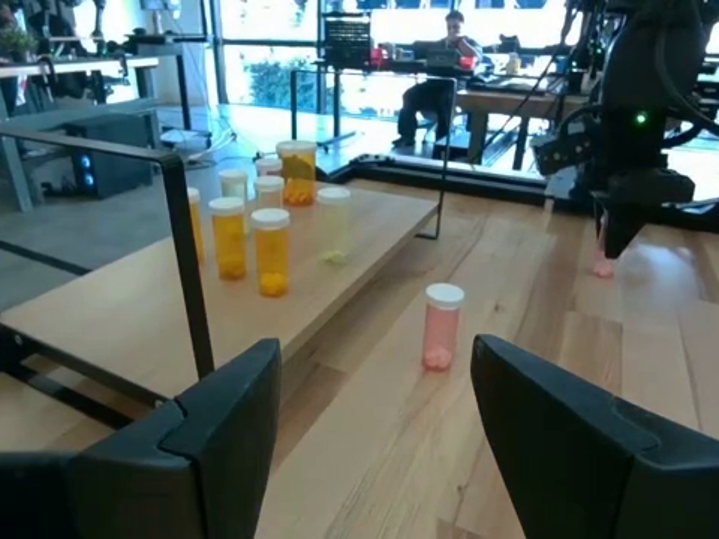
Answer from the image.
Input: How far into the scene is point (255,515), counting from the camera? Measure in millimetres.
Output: Around 85 mm
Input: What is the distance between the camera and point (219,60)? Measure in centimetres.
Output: Around 400.4 cm
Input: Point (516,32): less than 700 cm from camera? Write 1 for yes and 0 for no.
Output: 1
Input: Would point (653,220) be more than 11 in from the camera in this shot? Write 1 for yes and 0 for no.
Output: 1
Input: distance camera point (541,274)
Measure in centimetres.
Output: Around 51.2 cm
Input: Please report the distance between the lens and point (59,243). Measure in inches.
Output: Around 101.6 in
